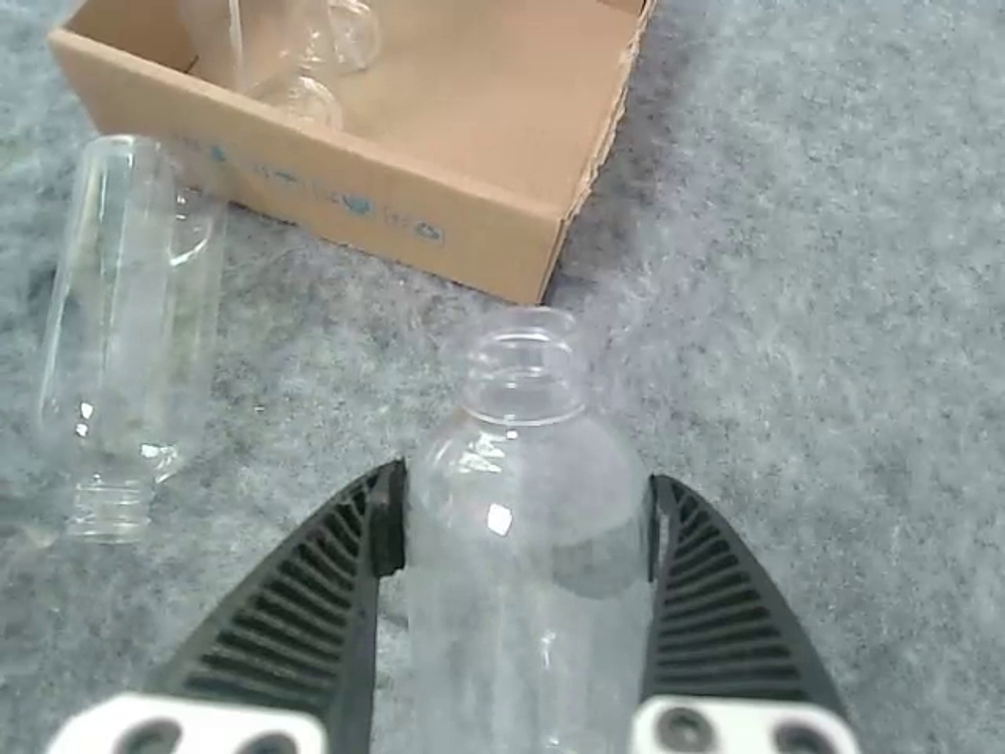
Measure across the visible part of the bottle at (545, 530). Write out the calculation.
Physical size: about 4.5 cm
Edges: (407, 530), (647, 530)
Apparent size = 647 - 407 = 240 px
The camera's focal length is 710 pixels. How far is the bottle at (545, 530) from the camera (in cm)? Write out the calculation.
Depth = focal length * physical size / apparent size = 710 * 4.5 / 240 = 13.3 cm
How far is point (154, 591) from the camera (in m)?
0.20
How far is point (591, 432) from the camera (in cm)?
14.3
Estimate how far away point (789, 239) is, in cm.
26.3
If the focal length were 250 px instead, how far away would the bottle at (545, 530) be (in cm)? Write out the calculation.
Depth = focal length * physical size / apparent size = 250 * 4.5 / 240 = 4.7 cm
